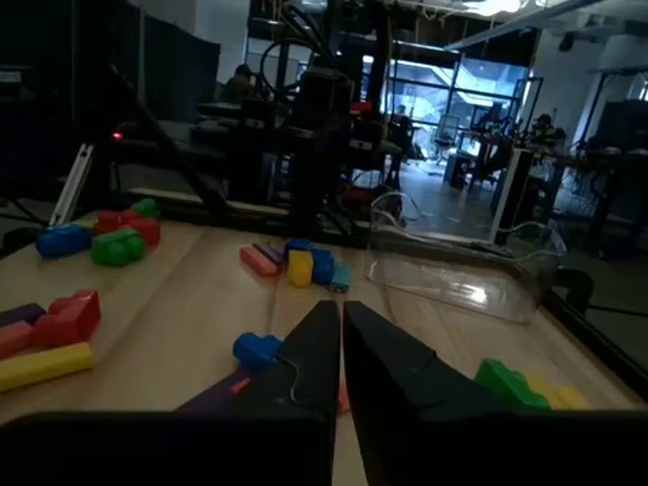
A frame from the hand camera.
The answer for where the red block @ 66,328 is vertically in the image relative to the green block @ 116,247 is down.
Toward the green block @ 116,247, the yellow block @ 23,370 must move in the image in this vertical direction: up.
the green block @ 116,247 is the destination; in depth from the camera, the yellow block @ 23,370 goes farther
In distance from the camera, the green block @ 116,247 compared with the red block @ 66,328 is farther.
